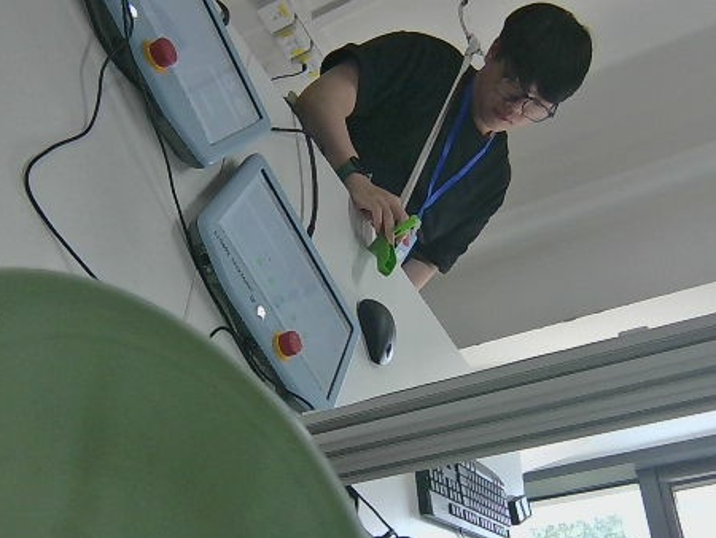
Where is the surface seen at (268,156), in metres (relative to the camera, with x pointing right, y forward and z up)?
(-0.124, 1.027, 0.154)

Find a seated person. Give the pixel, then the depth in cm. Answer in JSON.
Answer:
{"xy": [474, 115], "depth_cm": 159.1}

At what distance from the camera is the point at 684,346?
429 mm

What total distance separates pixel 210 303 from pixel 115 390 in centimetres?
59.5

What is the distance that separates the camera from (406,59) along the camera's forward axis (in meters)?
1.493

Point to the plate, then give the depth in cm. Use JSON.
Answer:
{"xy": [75, 511], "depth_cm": 20.8}

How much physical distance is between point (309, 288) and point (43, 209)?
16.03 inches

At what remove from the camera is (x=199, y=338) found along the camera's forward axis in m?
0.208

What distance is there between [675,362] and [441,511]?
32.29 inches

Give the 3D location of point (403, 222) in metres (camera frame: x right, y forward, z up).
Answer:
(0.076, 1.257, 0.079)

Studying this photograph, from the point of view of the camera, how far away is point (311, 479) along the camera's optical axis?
7.85 inches

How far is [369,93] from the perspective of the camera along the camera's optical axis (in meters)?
1.486

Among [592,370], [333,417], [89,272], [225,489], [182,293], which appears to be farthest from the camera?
[182,293]

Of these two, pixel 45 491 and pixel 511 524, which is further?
pixel 511 524

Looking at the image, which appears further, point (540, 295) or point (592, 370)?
point (540, 295)

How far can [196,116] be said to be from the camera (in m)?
0.832

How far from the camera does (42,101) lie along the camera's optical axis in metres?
0.660

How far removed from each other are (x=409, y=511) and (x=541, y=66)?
851mm

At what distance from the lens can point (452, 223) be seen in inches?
66.65
